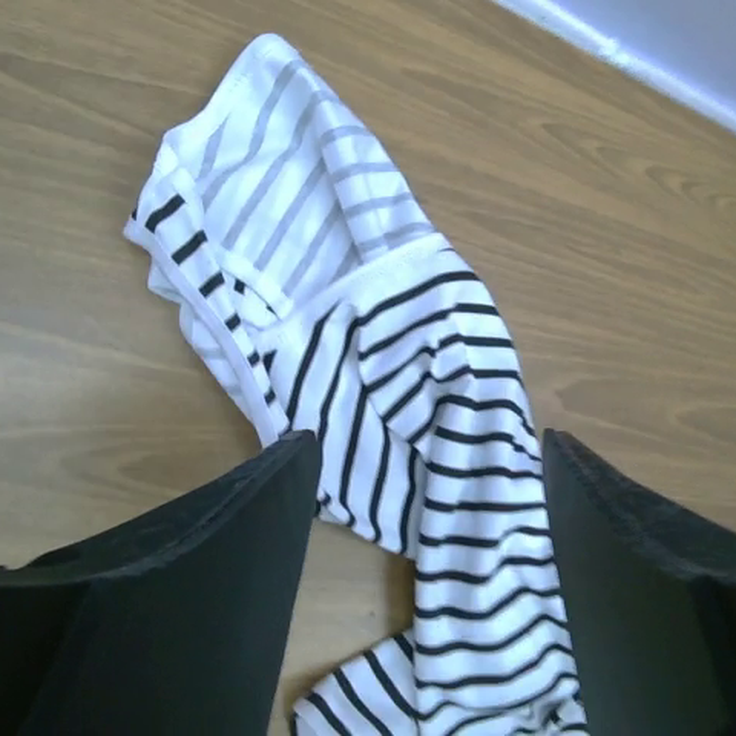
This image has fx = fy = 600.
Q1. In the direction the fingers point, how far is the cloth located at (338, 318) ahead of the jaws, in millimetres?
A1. approximately 133 millimetres

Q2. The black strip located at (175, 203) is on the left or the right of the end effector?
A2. left

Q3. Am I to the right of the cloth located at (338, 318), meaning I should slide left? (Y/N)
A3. Y

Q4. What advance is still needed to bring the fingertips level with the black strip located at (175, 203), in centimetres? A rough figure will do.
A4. approximately 14 centimetres

